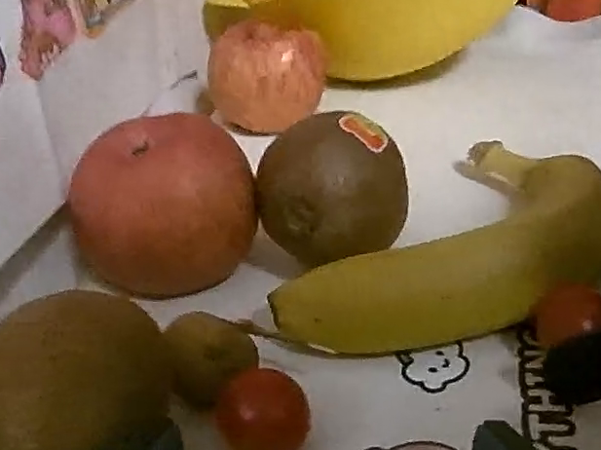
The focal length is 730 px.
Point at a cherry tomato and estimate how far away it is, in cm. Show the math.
Pixel: (263, 411)
Edges: (225, 440), (303, 392)
Apparent span = sqrt((303 - 225)**2 + (440 - 392)**2) = 92 px
Real span ~ 2.4 cm
Distance from the camera = focal length * real span / apparent span = 730 * 2.4 / 92 = 19.0 cm
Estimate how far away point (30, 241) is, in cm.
23.4
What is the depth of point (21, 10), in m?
0.220
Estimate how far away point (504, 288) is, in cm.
21.8
